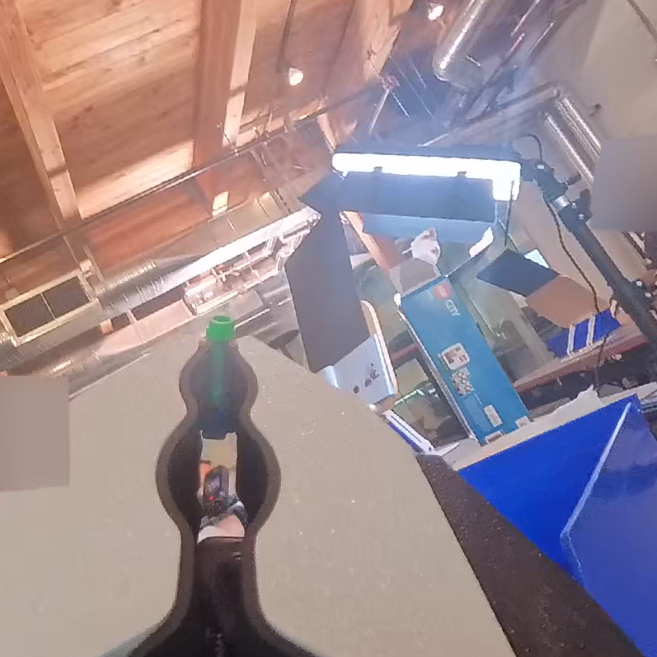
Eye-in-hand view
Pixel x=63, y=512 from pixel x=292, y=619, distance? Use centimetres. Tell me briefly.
Approximately 3.3cm.
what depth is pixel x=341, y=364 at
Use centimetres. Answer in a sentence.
I'd estimate 147.8cm.
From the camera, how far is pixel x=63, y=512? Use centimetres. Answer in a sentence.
Pixel x=63, y=512 sits about 7.9cm away.
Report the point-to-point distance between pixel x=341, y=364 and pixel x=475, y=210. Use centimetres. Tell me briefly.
Roughly 56.9cm in a straight line.
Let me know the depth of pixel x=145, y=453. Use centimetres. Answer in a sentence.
I'd estimate 9.1cm.
